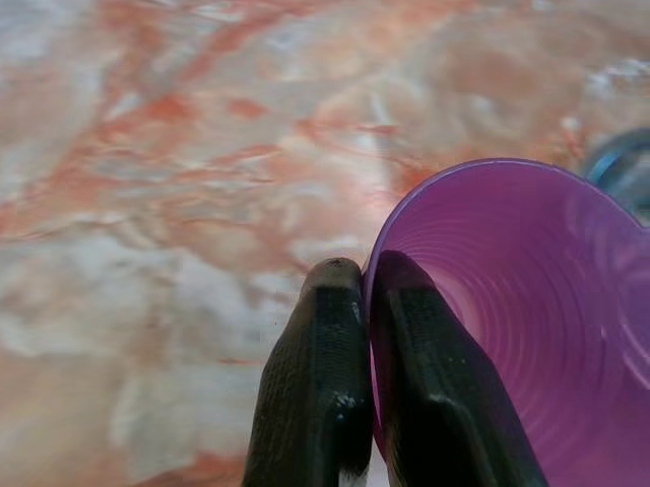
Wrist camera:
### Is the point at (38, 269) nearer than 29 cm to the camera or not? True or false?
True

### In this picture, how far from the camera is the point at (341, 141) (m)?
0.266

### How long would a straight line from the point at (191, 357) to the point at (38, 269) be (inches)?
3.8

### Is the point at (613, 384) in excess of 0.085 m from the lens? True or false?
True

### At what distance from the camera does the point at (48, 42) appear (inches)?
12.0

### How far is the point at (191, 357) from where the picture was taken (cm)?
19.3

